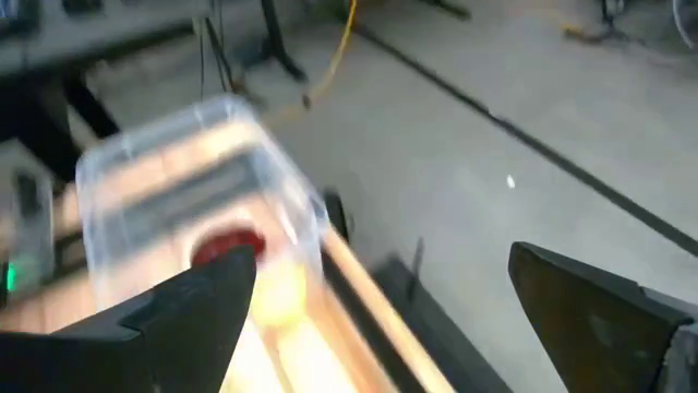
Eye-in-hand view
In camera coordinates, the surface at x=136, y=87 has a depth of 92 inches.
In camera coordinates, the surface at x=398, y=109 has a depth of 80 inches.
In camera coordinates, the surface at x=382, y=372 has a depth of 14 inches.
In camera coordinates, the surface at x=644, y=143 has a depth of 67 inches.
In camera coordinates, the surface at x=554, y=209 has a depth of 59 inches.
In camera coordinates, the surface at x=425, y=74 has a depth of 89 inches.
